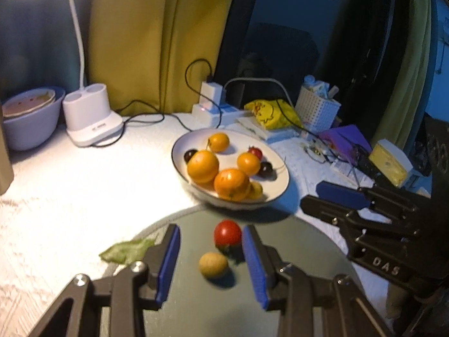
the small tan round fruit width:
1 inch
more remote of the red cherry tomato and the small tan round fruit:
the red cherry tomato
